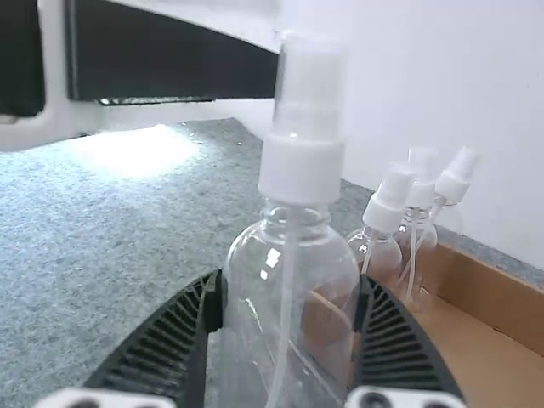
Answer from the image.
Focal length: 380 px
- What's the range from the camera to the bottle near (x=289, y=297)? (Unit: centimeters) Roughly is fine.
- 11 centimeters.
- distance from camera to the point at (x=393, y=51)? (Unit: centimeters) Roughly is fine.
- 53 centimeters.
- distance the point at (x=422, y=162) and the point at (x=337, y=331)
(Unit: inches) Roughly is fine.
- 8 inches.
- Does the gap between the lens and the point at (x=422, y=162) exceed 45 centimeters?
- No.
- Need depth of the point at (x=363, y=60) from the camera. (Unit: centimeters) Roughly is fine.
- 57 centimeters.
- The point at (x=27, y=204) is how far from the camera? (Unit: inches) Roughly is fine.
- 16 inches.
